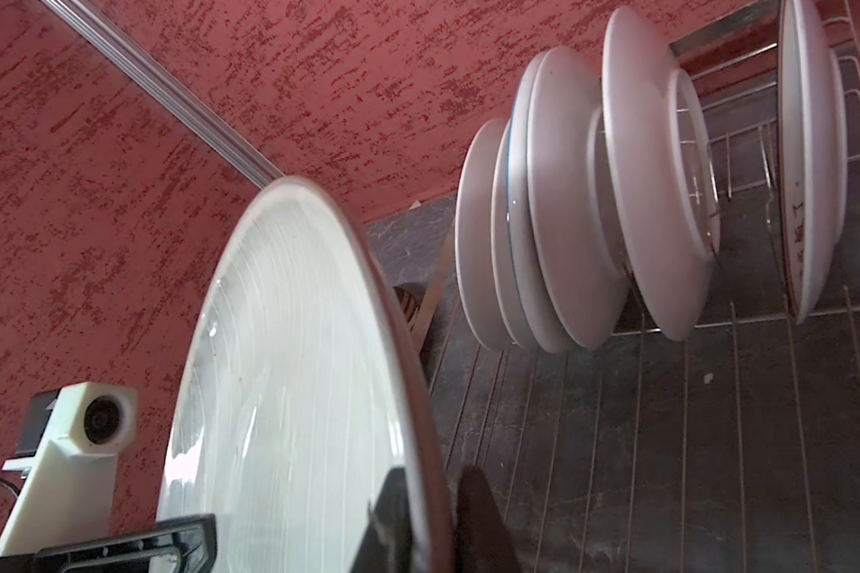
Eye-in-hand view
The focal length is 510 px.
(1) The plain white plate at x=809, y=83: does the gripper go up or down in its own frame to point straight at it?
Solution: up
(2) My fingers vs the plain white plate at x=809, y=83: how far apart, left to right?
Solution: 16.1 cm to the right
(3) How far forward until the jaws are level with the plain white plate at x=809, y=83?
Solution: 15.6 cm
